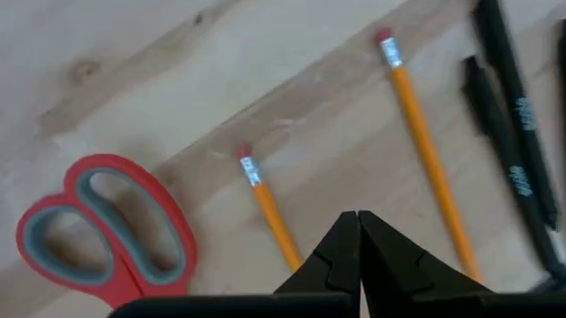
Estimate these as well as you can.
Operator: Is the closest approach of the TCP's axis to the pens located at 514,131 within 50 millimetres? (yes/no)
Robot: No
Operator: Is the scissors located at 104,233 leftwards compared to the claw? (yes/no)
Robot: Yes
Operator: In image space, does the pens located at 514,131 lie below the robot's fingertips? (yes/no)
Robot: No
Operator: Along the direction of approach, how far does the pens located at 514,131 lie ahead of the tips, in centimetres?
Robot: 8.1
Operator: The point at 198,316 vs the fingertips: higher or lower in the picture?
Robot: Lower
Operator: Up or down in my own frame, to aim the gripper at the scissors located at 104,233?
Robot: down
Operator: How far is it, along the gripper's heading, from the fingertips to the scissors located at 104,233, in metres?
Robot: 0.037
